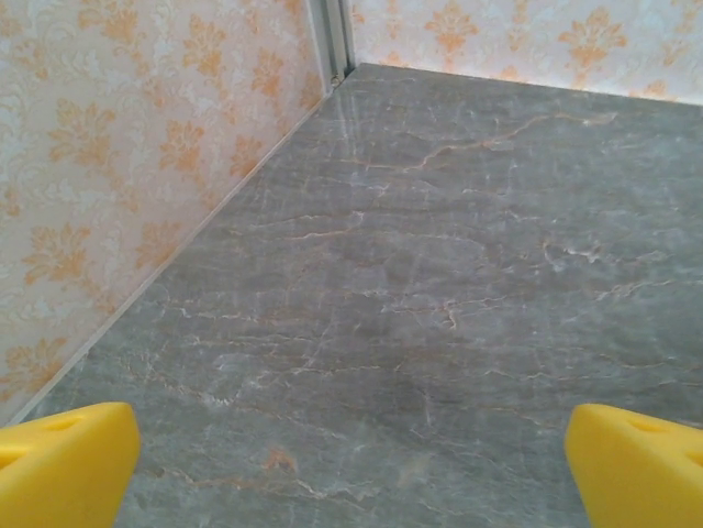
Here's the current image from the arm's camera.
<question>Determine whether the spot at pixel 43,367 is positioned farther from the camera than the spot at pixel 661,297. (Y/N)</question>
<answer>Y.</answer>
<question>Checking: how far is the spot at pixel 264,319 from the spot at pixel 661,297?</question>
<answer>Roughly 26.4 cm.</answer>
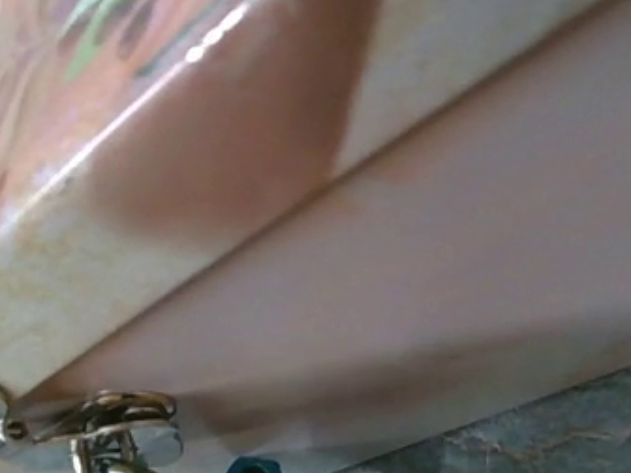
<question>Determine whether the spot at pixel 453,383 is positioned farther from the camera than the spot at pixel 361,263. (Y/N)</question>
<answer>Y.</answer>
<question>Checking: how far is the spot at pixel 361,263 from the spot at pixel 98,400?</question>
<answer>Roughly 3.8 cm.</answer>
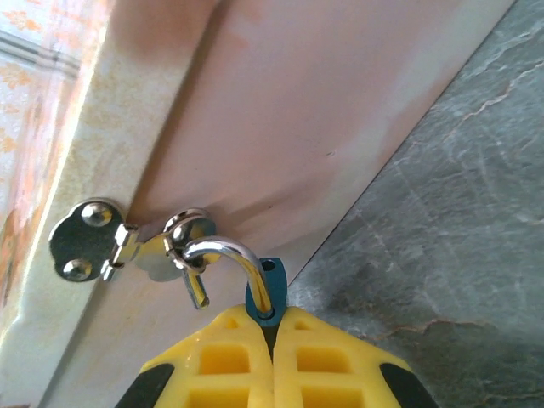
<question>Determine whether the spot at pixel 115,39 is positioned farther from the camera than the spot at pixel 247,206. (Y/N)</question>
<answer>N.</answer>
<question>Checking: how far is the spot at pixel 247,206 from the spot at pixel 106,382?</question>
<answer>Roughly 8.3 cm.</answer>
